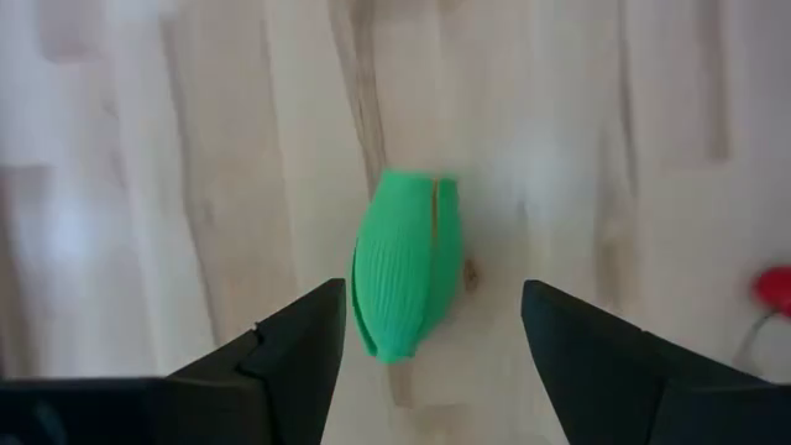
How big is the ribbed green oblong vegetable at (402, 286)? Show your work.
True size ≈ 9.4 cm
Endpoints: (389, 363), (423, 174)
Apparent size = √((423 − 389)² + (363 − 174)²) = 192 px
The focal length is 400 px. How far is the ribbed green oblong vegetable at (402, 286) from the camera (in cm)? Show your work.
Distance from the camera = focal length × true size ÷ apparent size = 400 × 9.4 ÷ 192 = 19.6 cm
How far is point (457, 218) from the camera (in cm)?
20.0
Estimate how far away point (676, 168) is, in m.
0.217
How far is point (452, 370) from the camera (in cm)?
23.1
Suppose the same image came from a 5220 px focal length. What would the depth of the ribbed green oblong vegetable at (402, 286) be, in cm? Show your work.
Distance from the camera = focal length × true size ÷ apparent size = 5220 × 9.4 ÷ 192 = 255.6 cm
